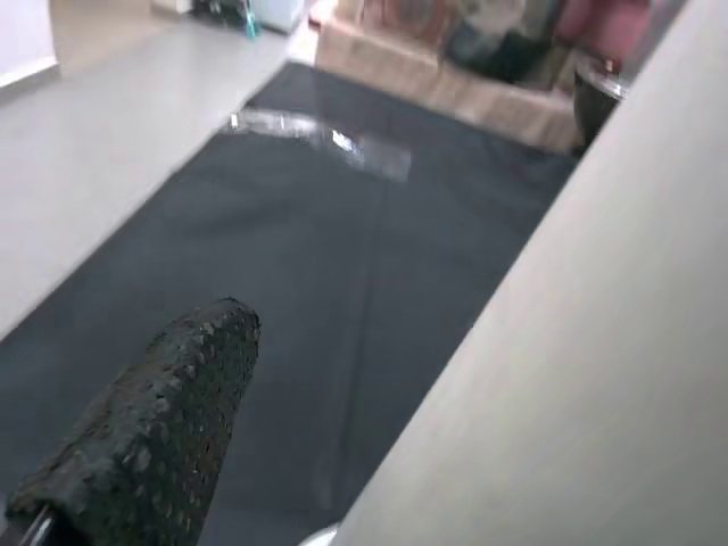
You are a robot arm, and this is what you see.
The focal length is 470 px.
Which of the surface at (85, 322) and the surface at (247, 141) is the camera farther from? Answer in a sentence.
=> I think the surface at (247, 141).
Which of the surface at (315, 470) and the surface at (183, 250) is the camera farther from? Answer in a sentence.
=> I think the surface at (183, 250).
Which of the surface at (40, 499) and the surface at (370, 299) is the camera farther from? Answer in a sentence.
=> I think the surface at (370, 299).
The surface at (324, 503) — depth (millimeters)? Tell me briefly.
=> About 178 mm from the camera.
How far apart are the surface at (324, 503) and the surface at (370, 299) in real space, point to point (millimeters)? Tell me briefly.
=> Somewhere around 125 mm.
